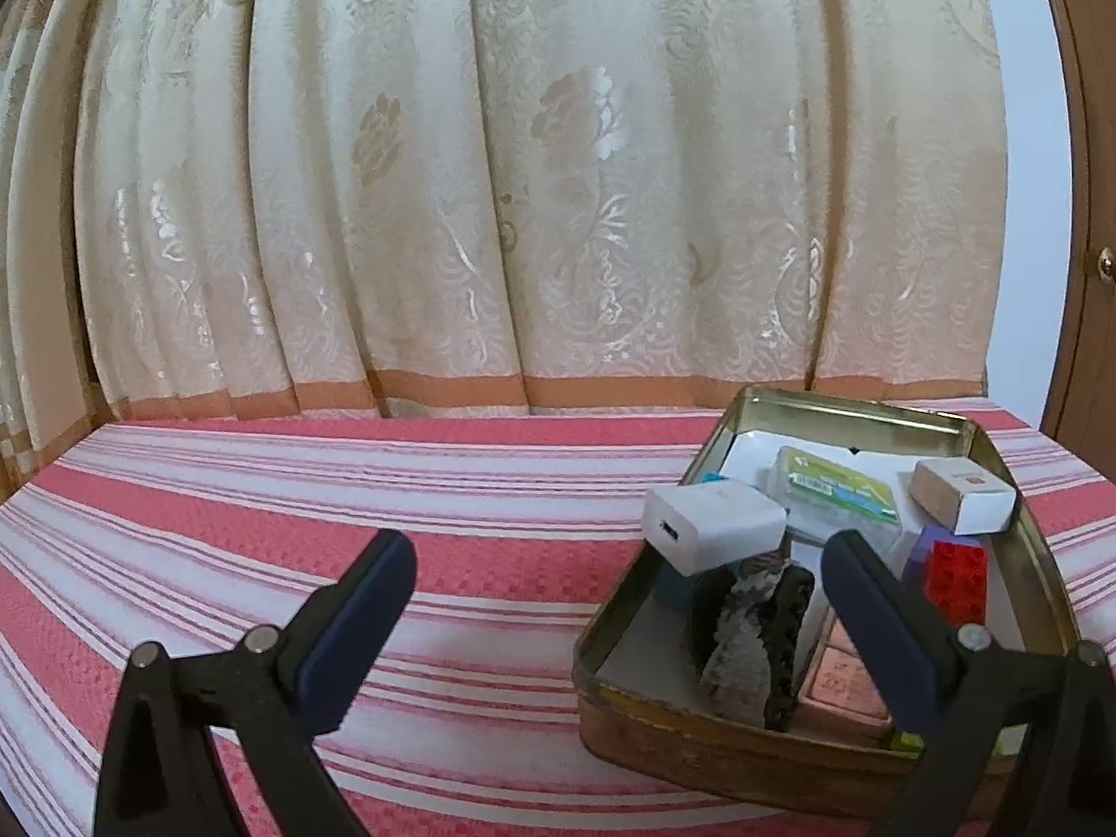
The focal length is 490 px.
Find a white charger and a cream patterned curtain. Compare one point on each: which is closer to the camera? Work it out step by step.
White charger: pixel (711, 524), depth ≈ 17.2 cm
Cream patterned curtain: pixel (511, 128), depth ≈ 36.1 cm
Comparison: 17.2 < 36.1
Closer: white charger
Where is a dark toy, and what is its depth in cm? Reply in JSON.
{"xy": [758, 638], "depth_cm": 15.6}
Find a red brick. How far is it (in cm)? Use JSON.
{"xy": [958, 580], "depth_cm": 17.0}
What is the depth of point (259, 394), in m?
0.414
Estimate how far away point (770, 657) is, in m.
0.149
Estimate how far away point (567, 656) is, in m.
0.196
